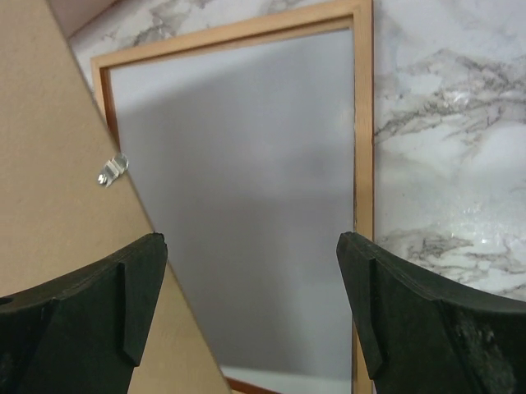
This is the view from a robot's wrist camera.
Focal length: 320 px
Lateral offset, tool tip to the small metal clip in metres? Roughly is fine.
Left: 0.06 metres.
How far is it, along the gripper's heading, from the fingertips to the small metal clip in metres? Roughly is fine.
0.03 metres.
